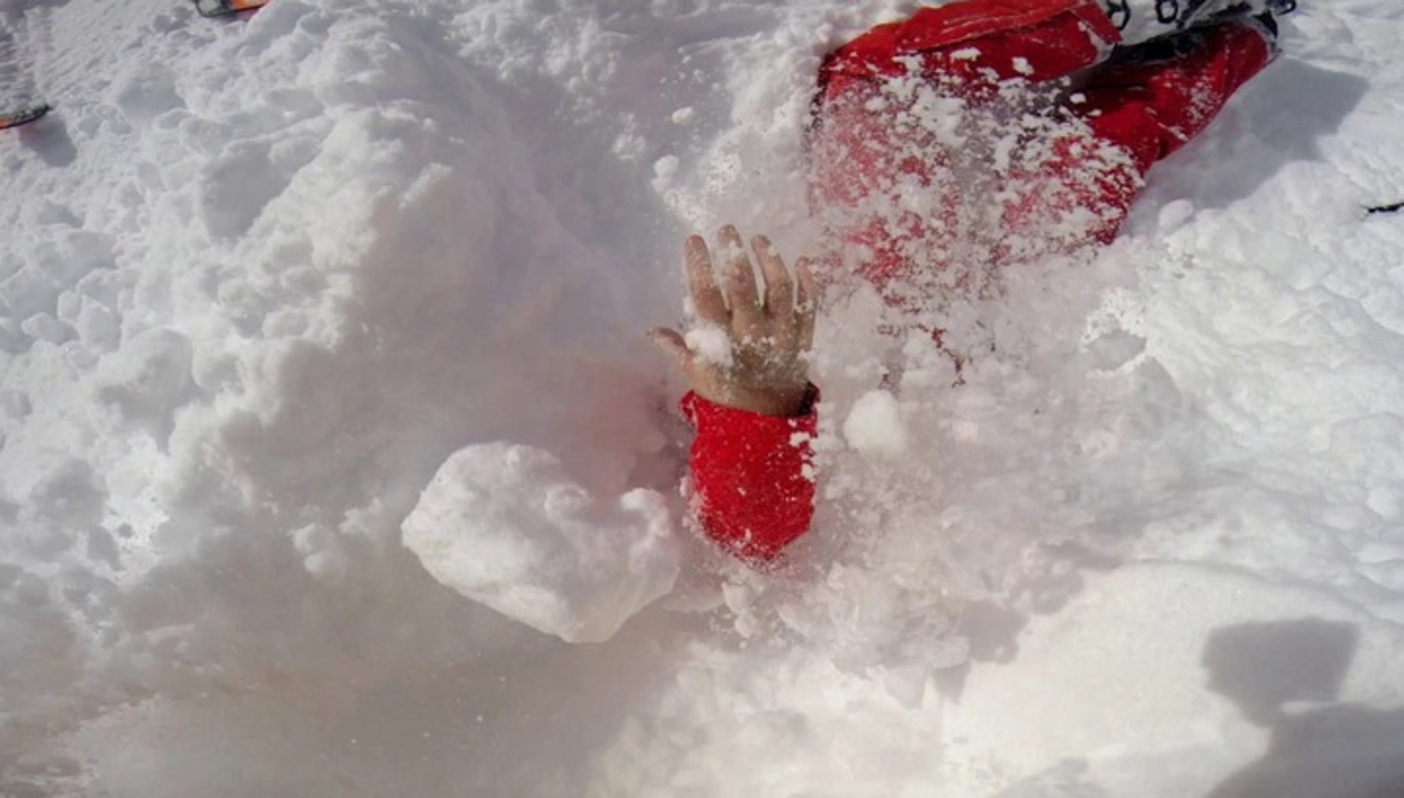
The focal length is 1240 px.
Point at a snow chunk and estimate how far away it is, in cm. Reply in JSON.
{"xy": [543, 541], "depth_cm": 115.4}
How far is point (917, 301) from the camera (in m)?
1.434
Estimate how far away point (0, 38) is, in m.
1.563
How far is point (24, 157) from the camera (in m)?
1.318
